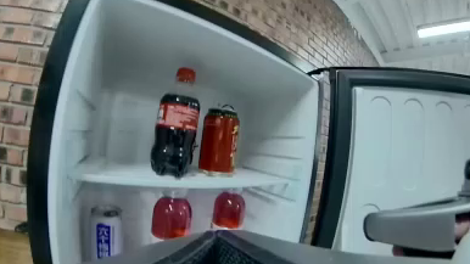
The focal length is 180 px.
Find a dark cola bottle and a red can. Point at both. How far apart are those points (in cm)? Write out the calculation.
Dark cola bottle: pixel (175, 138), depth ≈ 24.6 cm
Red can: pixel (217, 141), depth ≈ 31.2 cm
Offset in the image plane ≈ 5.9 cm
Depth offset = 31.2 - 24.6 = 6.6 cm
Total distance = √(offset in the image plane² + depth offset²) = √(5.9² + 6.6²) = 8.9 cm
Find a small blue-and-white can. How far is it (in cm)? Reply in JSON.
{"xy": [105, 231], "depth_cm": 23.0}
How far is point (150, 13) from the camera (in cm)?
18.8
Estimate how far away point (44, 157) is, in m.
0.131
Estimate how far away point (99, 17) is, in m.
0.166
